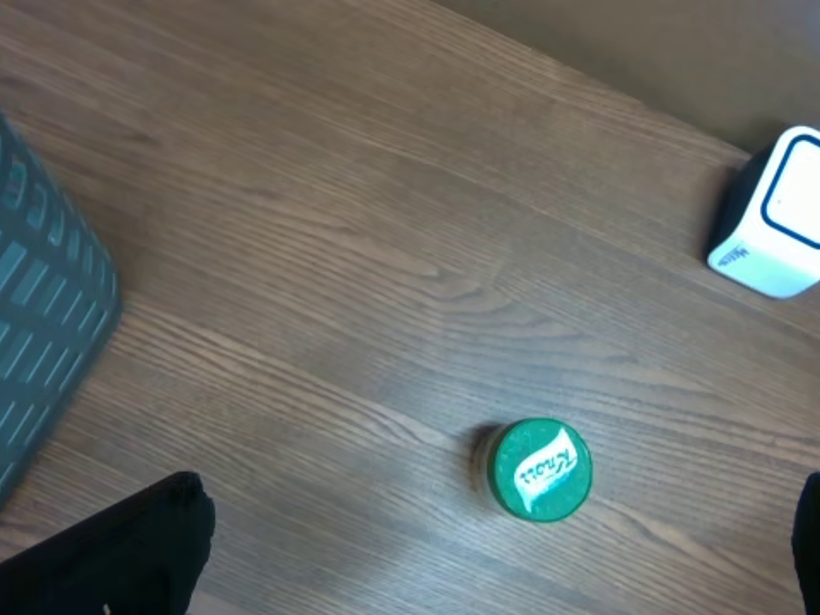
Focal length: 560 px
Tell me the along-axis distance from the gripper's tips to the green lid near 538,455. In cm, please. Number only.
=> 20.6
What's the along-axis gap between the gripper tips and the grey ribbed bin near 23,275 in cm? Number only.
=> 17.2
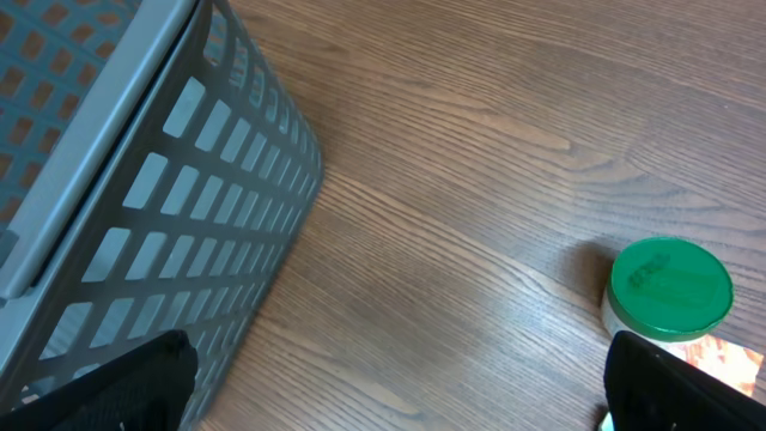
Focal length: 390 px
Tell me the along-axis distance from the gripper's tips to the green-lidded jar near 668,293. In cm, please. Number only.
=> 13.1
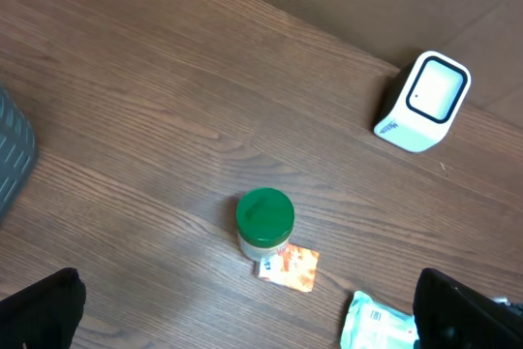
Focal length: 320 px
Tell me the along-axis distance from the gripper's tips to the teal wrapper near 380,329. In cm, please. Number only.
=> 22.4
